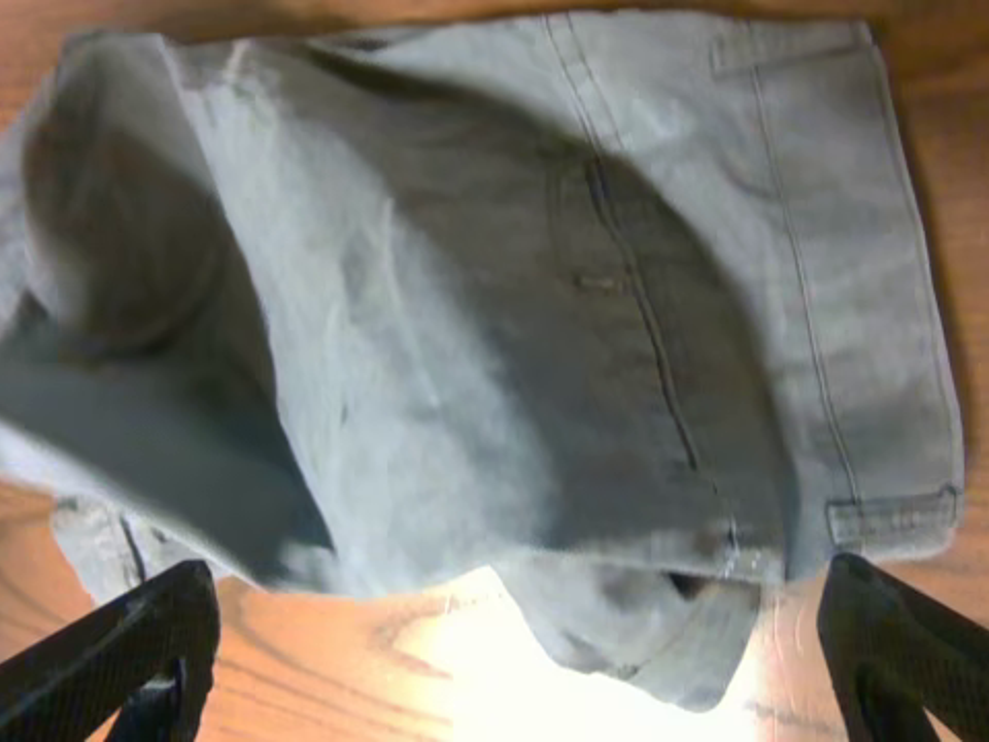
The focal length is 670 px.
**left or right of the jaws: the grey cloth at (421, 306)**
Left.

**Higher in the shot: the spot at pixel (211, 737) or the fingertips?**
The fingertips.

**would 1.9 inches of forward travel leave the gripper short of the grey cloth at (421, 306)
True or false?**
True.

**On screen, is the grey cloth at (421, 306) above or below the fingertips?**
Above.

